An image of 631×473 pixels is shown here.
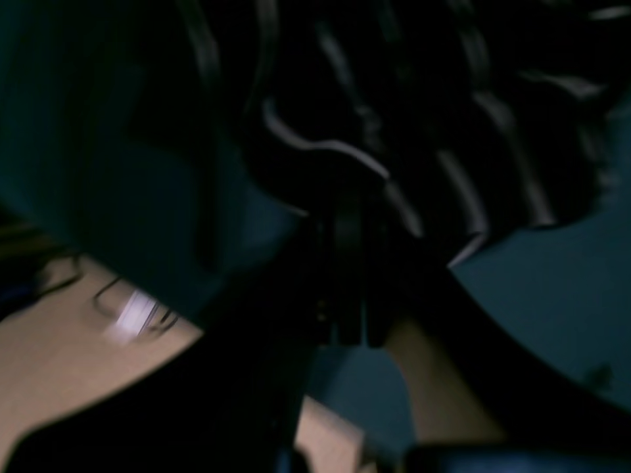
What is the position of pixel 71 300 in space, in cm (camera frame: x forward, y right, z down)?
(102.3, -63.5, 16.9)

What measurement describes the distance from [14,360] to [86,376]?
0.613 feet

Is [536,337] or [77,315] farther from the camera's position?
[77,315]

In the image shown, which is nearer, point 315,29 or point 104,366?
point 315,29

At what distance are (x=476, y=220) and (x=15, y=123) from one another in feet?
0.821

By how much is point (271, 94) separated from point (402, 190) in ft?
0.284

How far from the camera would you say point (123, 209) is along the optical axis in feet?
0.691

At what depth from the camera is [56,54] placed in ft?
0.659

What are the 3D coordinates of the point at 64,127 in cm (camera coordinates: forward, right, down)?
(20.6, -13.1, -5.7)

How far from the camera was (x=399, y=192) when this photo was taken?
0.189 m

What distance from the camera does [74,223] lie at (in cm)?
21.5

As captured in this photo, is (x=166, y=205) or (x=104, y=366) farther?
(x=104, y=366)

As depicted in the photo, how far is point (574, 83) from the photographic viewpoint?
180 mm

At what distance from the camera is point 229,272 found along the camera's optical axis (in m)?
0.211

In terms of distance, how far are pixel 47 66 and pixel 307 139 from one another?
13.9 centimetres

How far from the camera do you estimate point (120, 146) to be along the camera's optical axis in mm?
206

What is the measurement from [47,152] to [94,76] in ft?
0.159

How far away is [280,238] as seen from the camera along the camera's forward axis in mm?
206

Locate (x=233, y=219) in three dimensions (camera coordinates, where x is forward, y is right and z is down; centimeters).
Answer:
(20.7, -4.4, -1.0)

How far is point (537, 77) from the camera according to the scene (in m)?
0.181

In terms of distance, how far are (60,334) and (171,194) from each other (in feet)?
3.452
